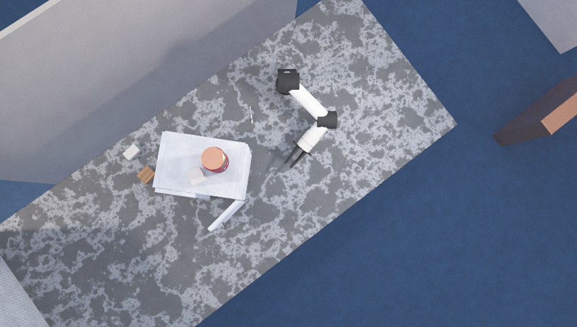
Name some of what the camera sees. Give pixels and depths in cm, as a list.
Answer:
- jar (214, 159): 115.0 cm
- block (131, 152): 155.5 cm

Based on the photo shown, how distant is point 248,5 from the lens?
199.0cm

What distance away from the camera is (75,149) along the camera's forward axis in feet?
6.997

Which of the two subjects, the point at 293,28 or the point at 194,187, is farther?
the point at 293,28

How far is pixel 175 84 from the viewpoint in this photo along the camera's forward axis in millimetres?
2239

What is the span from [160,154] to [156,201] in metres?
0.365

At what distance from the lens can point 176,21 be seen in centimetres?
168.4

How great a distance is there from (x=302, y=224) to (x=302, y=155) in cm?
29.8

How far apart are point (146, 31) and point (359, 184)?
1084mm

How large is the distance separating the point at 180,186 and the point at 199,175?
8.8cm

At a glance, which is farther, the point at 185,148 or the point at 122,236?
the point at 122,236

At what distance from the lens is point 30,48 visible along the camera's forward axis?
4.155 ft

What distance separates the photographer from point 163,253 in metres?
1.545

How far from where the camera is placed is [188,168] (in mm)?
1266

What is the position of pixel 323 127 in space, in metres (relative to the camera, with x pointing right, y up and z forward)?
(0.130, 0.132, 1.436)

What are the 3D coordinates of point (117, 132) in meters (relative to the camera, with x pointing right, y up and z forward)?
(-1.014, 0.184, 2.302)

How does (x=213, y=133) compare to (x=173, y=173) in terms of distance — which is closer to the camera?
(x=173, y=173)

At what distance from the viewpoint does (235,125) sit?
5.283 feet
